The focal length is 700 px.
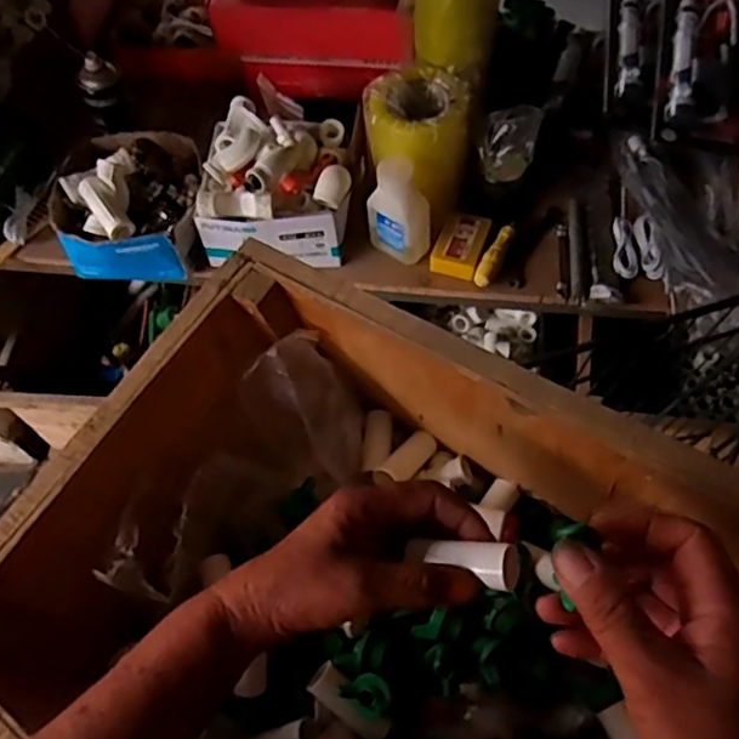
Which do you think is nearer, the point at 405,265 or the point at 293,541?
the point at 293,541

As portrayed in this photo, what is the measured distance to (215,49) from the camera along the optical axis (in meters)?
1.22

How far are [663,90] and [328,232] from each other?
61.7 cm

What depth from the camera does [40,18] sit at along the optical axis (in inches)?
44.49

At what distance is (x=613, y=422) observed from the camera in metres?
0.35

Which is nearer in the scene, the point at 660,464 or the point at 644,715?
the point at 644,715

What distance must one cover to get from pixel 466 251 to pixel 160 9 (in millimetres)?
788

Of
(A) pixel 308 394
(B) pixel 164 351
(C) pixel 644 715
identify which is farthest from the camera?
(A) pixel 308 394

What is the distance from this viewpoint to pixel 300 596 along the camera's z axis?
1.064 feet

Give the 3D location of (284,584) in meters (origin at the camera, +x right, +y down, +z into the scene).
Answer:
(-0.040, 0.101, 0.329)

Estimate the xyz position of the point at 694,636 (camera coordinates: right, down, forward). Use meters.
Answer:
(0.123, 0.101, 0.258)

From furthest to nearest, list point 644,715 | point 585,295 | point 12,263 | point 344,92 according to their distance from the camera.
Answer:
1. point 344,92
2. point 12,263
3. point 585,295
4. point 644,715

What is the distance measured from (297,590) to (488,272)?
0.75 m

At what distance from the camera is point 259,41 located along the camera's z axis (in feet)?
3.96

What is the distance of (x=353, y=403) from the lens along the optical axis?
0.57 m

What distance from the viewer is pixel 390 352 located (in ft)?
1.40

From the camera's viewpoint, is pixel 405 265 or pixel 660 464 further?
pixel 405 265

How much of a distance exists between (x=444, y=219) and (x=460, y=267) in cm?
8.2

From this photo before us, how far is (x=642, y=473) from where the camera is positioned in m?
0.35

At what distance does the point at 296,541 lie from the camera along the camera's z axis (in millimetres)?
348

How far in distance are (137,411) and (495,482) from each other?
262mm

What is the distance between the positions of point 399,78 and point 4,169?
2.004 ft

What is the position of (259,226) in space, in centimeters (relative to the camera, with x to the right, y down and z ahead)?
(-15.0, -19.5, 97.2)
